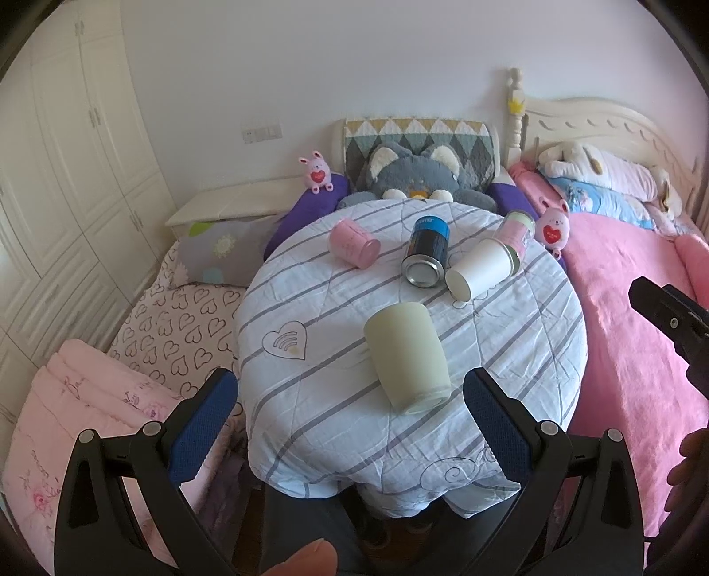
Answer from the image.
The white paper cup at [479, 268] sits 14 inches from the camera.
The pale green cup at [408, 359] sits 10 inches from the camera.
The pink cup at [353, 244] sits 17 inches from the camera.
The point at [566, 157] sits 34 inches from the camera.
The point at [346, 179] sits 45 inches from the camera.
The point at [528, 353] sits 11 inches from the camera.
